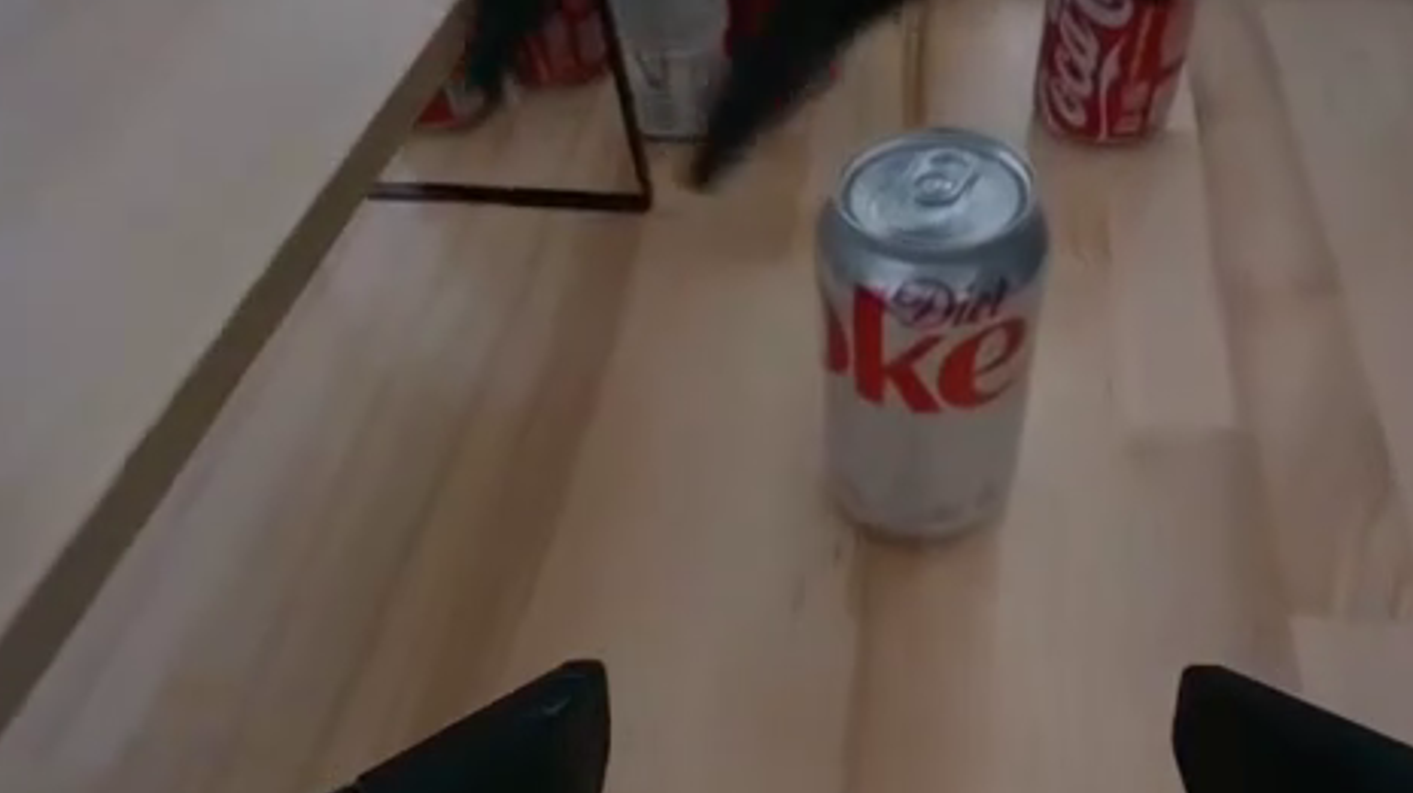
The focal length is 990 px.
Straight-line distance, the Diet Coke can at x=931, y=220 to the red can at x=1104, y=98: 244 millimetres.
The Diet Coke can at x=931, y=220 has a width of 56 millimetres.
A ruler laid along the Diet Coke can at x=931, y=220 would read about 126 millimetres.
